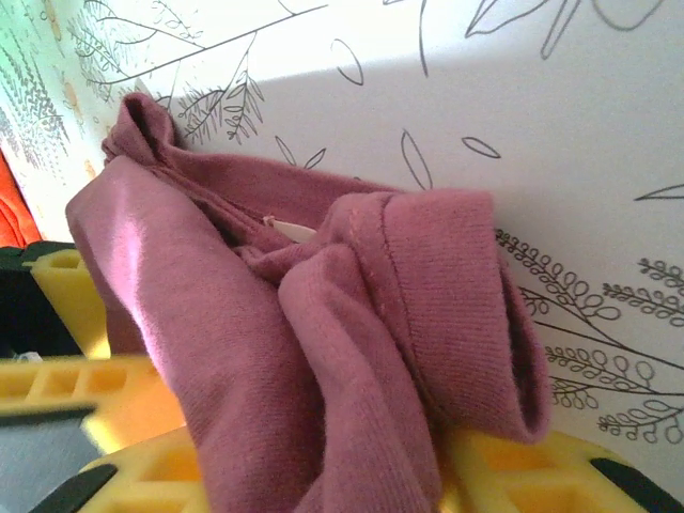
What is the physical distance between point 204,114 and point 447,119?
0.274 ft

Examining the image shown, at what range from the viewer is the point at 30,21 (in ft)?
0.673

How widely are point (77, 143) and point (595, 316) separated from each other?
259 millimetres

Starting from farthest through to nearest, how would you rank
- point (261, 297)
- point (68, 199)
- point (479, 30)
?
point (68, 199) > point (261, 297) > point (479, 30)

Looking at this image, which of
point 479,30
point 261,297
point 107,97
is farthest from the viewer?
point 107,97

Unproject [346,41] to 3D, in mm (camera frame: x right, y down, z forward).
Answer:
(0, -42, 81)

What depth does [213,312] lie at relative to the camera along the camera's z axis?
82 millimetres

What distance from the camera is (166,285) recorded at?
8.9cm

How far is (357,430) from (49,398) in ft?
0.315

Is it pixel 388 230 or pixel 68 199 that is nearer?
pixel 388 230

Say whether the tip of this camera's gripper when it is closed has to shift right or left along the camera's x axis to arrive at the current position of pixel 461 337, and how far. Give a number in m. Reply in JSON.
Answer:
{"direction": "right", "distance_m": 0.018}

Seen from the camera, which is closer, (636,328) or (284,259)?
(636,328)

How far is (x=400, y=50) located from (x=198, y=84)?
0.241ft

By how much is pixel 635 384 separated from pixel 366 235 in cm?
5.0

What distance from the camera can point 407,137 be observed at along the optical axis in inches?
3.12

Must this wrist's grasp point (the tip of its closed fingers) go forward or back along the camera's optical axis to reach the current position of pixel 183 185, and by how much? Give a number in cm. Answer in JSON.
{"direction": "forward", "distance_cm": 3.4}

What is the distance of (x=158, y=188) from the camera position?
0.114 meters

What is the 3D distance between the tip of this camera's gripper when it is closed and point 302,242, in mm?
43

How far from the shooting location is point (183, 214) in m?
0.105

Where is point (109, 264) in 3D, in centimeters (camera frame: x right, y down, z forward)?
(-6.6, 0.2, 11.5)

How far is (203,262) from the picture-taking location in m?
0.093

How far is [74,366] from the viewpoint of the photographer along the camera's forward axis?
121mm

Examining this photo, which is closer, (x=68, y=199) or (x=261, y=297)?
(x=261, y=297)

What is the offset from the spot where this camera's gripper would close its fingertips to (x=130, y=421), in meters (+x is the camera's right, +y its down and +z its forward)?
(-0.061, 0.010, 0.021)

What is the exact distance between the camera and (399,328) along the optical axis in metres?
0.073

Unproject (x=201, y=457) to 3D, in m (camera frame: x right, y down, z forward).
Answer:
(-0.024, 0.034, 0.070)

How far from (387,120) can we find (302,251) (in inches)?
1.31
